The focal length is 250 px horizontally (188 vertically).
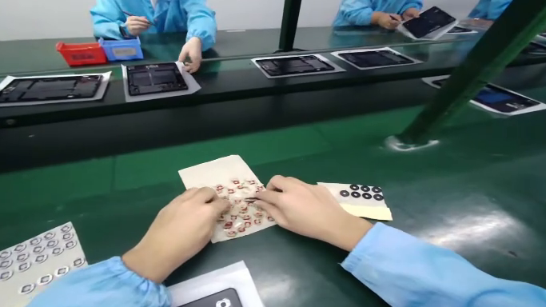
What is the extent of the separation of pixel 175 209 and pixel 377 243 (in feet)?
0.805

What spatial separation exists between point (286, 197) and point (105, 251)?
0.877ft

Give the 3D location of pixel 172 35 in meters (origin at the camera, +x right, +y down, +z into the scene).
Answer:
(-0.464, -0.718, 1.113)

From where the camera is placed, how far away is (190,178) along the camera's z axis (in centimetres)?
44.9

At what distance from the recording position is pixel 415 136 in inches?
22.09

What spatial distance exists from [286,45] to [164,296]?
3.349ft

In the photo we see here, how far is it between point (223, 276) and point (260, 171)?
22.4 cm

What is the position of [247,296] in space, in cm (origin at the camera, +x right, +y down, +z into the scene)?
(-3.1, 22.2, 30.5)

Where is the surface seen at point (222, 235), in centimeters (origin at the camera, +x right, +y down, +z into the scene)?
(-7.4, 15.8, 36.9)

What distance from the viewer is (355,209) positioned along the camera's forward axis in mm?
423

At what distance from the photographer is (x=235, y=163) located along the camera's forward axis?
1.583 feet

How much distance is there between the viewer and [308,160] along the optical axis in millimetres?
506

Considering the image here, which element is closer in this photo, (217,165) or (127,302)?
(127,302)

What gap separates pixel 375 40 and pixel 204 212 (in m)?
1.526

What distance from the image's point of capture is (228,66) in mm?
1058

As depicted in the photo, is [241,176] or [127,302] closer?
[127,302]

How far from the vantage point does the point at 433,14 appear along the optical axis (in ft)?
4.268

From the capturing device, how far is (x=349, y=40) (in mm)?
1279

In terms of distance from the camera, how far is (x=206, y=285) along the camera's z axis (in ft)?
1.006

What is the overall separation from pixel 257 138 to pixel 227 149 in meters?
0.079
